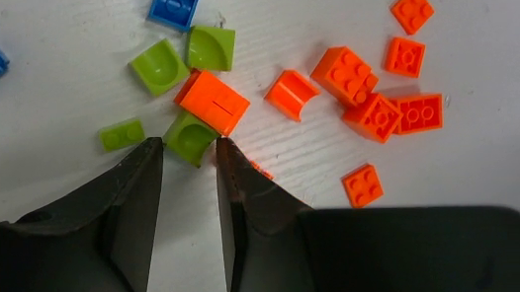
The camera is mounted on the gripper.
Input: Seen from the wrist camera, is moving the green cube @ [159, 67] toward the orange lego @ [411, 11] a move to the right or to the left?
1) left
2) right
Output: 2)
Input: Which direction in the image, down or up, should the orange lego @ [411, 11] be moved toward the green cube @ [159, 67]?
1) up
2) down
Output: 2)
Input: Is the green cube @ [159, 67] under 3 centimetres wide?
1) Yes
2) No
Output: 1)
